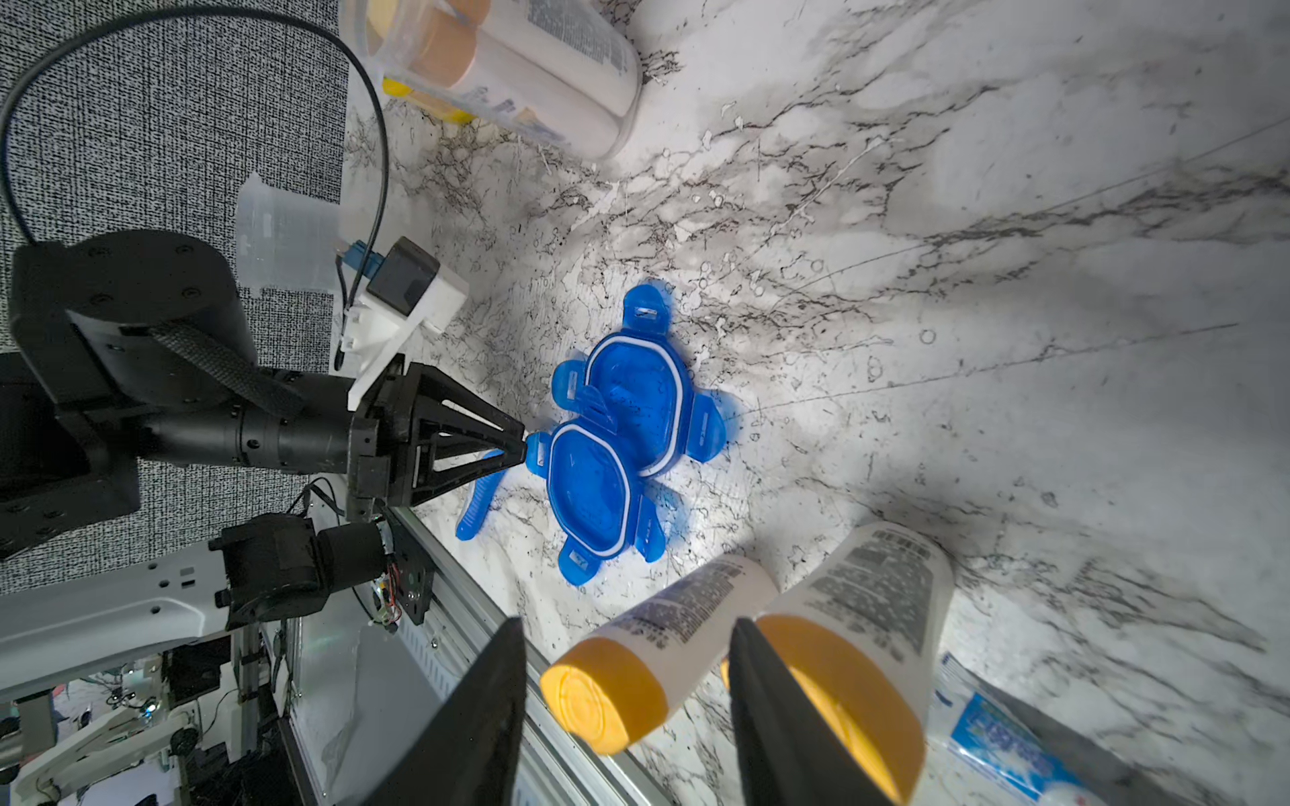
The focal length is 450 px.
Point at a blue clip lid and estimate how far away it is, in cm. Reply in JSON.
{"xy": [669, 421], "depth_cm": 25.5}
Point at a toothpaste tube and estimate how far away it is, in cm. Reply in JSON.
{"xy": [974, 726], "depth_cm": 16.3}
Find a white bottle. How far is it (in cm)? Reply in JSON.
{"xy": [629, 673], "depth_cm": 14.5}
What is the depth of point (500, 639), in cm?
8.5
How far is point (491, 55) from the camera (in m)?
0.21
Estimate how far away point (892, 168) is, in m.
0.19
